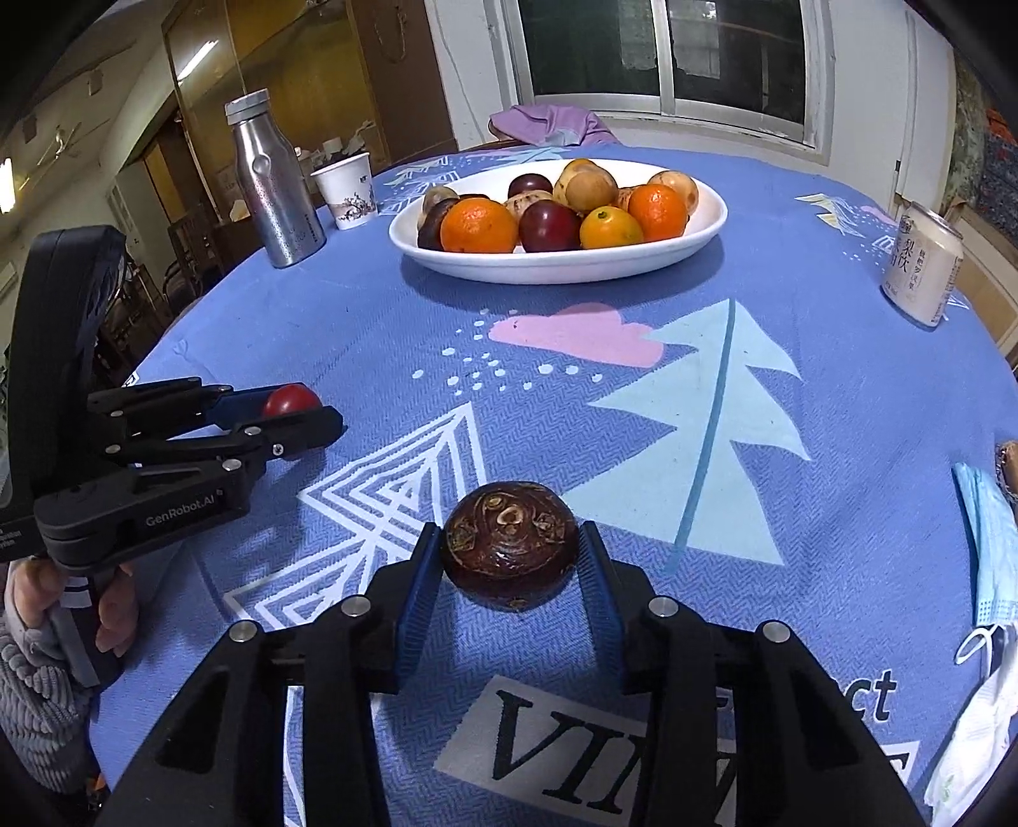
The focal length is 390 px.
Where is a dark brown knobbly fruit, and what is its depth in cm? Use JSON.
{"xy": [510, 546], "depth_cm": 10.8}
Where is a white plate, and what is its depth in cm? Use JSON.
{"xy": [574, 265], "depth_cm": 18.5}
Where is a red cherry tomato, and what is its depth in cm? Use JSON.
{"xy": [294, 397], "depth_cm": 16.6}
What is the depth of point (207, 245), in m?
1.268
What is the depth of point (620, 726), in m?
0.084
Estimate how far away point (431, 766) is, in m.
0.080
